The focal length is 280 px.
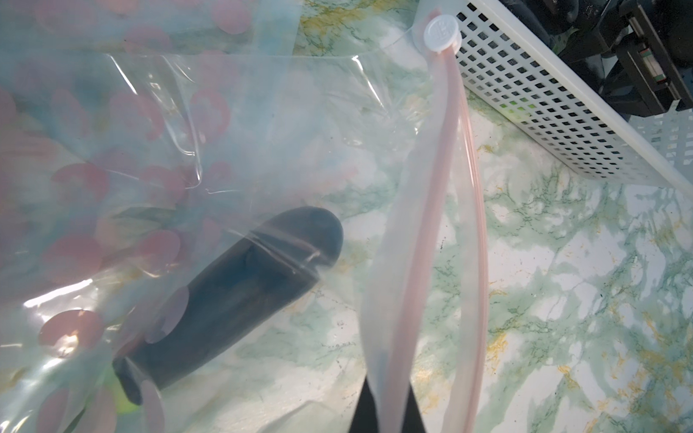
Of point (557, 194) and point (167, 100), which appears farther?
point (557, 194)

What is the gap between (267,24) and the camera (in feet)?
0.762

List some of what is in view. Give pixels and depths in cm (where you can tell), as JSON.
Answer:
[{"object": "clear zip-top bag", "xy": [269, 112]}, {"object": "basket", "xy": [577, 112], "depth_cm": 22.6}, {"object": "white slider", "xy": [440, 32]}, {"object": "dark eggplant", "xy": [233, 293]}]

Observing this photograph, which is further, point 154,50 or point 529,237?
point 529,237

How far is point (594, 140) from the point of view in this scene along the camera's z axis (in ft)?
0.805

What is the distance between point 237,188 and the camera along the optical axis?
21.8 centimetres

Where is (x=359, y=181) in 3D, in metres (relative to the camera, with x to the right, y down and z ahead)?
(0.013, -0.028, 0.244)

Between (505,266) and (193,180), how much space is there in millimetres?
291

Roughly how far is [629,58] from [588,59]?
0.037 metres

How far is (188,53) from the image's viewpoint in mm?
215

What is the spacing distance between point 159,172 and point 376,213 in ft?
0.518

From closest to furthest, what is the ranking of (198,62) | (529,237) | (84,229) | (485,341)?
(84,229) < (198,62) < (485,341) < (529,237)

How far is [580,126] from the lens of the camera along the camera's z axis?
24.1 cm

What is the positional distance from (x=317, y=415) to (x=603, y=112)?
318 millimetres

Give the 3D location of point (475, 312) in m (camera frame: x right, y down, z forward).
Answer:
(0.129, 0.088, 0.269)

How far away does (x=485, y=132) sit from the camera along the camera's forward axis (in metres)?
0.287

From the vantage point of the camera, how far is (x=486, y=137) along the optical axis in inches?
11.29

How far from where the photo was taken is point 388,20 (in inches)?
10.38
